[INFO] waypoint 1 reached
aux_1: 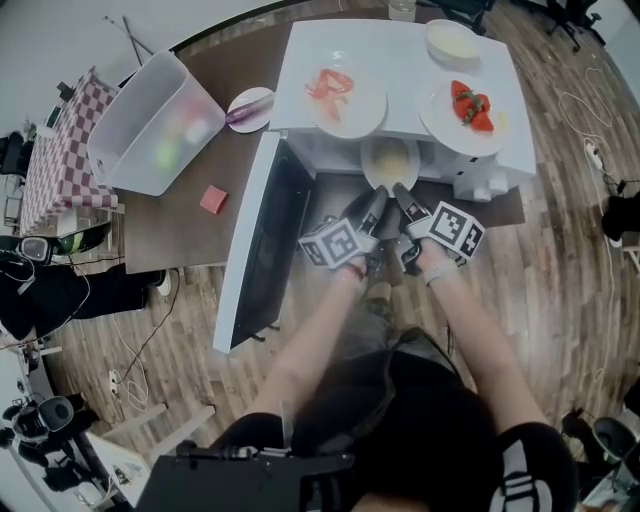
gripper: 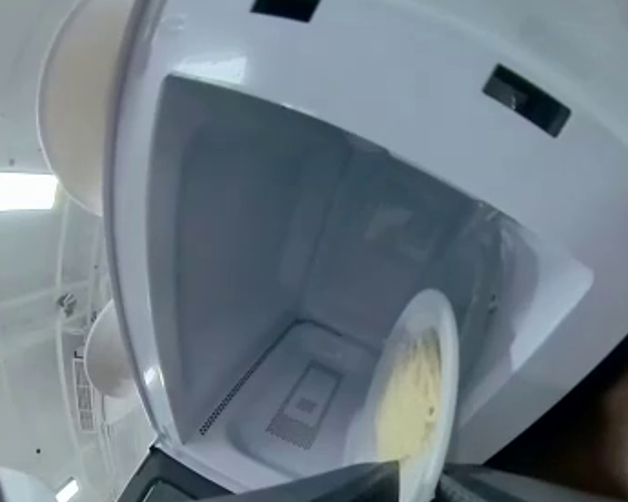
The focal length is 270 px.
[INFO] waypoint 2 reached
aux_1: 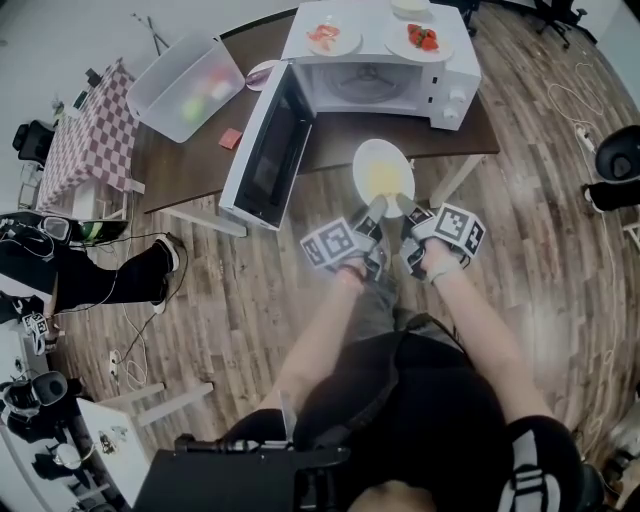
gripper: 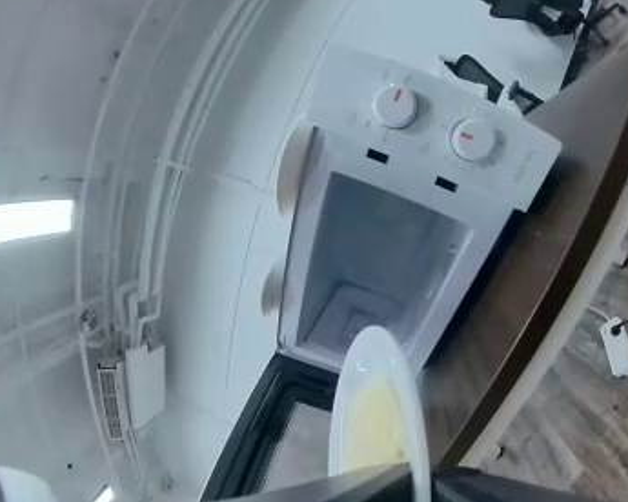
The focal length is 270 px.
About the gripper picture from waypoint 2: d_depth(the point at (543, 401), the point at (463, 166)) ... 52.3 cm
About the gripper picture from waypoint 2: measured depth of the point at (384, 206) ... 55.7 cm
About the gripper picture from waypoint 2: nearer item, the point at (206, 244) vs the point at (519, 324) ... the point at (519, 324)
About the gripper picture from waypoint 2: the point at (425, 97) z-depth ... 22.7 cm
